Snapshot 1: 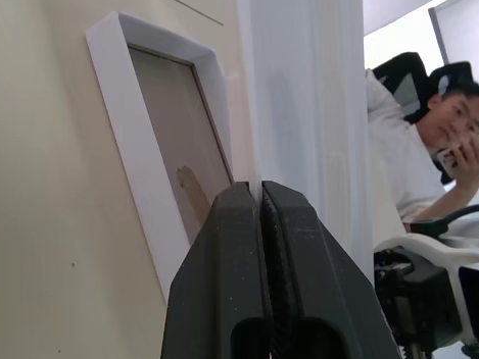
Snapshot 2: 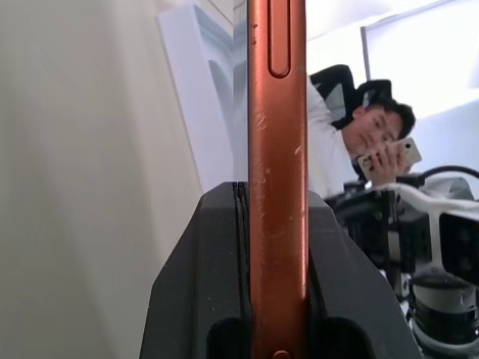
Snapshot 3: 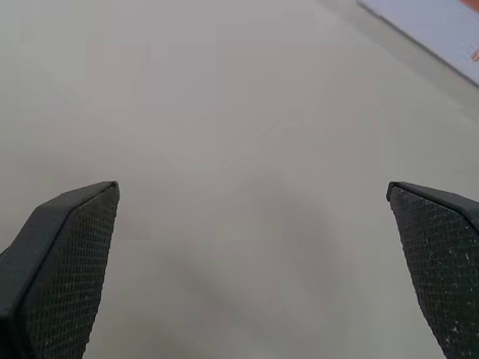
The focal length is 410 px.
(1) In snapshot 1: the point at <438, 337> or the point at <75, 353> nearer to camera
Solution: Closer: the point at <75, 353>
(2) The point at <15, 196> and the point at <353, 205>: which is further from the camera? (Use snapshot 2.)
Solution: The more distant is the point at <353, 205>.
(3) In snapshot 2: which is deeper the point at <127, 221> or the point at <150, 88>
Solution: That's the point at <150, 88>.
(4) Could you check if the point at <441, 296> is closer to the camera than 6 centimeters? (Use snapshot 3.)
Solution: no
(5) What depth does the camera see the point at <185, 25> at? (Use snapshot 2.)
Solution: Estimated at 22.3 centimeters.
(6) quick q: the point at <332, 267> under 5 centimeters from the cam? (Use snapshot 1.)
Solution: no
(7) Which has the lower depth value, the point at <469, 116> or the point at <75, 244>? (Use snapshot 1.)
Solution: It's the point at <75, 244>.
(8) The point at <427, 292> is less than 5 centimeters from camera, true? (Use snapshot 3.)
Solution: no
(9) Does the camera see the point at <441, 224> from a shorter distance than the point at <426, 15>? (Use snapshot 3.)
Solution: yes
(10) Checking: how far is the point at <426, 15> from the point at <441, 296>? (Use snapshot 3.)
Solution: I get 20.3 centimeters.
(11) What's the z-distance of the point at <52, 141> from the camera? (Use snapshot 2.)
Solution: It's roughly 11.9 centimeters from the lens.
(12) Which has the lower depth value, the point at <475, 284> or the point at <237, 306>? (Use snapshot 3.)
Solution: Going with the point at <475, 284>.
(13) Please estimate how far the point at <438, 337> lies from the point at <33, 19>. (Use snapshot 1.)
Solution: The distance is about 24.7 centimeters.
